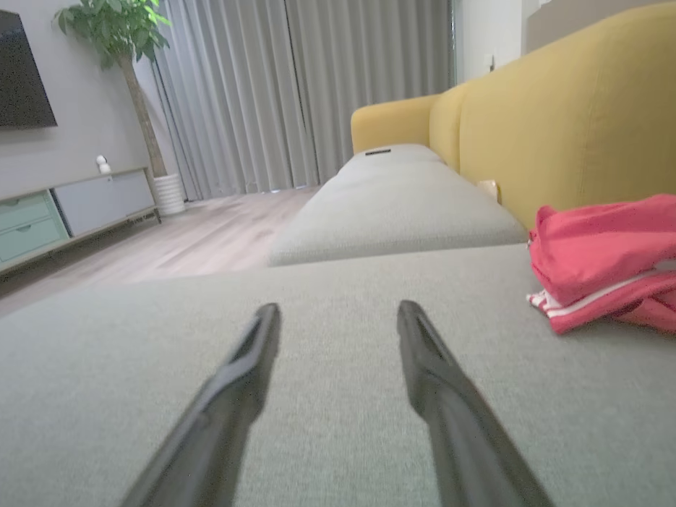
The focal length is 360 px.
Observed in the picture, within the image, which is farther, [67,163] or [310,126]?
[310,126]

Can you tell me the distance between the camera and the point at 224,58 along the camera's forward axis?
3.679m

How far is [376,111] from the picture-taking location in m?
2.855

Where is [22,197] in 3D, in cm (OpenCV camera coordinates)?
(-177.7, -31.7, 195.5)

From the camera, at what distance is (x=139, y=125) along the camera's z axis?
3.452m

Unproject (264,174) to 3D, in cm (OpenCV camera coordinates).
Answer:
(-82.7, -87.8, 406.0)

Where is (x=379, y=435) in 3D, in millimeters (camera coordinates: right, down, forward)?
(27, 116, 219)

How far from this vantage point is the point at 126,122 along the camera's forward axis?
3.300 m

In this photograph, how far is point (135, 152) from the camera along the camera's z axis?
11.122 ft

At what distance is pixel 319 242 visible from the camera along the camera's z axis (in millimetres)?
754

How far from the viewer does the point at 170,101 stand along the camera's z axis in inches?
152.89

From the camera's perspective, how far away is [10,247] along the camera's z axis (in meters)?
1.860

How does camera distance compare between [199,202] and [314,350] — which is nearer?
[314,350]

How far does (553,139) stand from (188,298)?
66.2cm

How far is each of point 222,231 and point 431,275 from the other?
2292mm

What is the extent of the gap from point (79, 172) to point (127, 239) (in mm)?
665

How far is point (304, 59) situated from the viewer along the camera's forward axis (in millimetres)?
3608

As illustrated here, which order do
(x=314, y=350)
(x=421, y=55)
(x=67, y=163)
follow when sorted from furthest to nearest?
(x=421, y=55), (x=67, y=163), (x=314, y=350)

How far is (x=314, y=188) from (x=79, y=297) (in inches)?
132.49

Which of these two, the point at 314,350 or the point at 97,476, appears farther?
the point at 314,350

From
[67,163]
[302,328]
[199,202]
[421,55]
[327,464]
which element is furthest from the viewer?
[199,202]

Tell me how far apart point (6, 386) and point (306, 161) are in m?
3.805

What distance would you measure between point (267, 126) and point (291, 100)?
1.185 ft
